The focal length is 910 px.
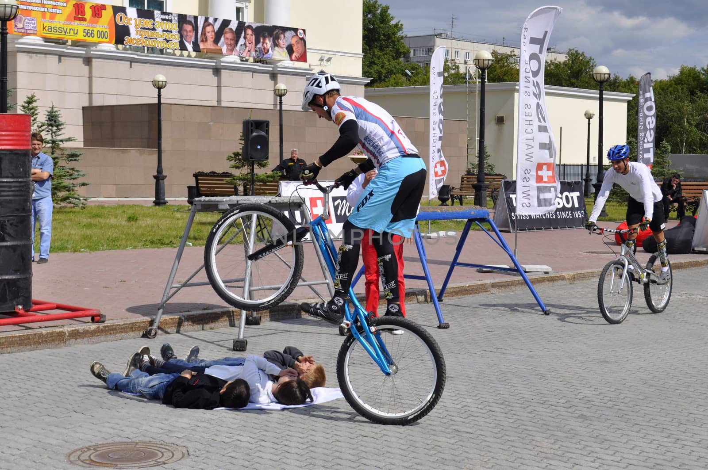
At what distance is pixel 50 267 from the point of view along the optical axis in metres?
13.2

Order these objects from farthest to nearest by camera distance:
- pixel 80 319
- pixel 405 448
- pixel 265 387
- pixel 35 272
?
1. pixel 35 272
2. pixel 80 319
3. pixel 265 387
4. pixel 405 448

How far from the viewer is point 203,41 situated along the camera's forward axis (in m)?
41.1

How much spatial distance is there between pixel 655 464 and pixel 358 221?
258cm

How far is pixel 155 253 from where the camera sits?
15.5 m

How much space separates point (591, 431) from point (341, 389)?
153 centimetres

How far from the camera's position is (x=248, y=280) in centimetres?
809

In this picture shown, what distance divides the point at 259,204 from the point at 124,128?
98.2 feet

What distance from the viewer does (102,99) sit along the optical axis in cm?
3816

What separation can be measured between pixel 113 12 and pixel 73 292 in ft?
96.4

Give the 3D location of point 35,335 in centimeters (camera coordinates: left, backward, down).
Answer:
(280, -802, 89)

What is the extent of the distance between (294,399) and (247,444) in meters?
0.91

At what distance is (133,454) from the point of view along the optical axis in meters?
4.86

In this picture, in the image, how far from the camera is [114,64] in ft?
126

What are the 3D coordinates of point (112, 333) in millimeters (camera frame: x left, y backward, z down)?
(2265, -8562, 926)

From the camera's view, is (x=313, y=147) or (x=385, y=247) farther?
(x=313, y=147)

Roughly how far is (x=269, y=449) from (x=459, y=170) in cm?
3979

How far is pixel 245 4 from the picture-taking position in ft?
165

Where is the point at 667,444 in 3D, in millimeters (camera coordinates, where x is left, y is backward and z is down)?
(-1797, -5230, 1200)

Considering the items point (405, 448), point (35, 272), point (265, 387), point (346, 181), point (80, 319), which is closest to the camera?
point (405, 448)

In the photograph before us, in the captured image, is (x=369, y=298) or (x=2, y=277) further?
(x=2, y=277)

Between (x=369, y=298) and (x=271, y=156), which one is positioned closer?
(x=369, y=298)

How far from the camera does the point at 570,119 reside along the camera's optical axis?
5400 cm
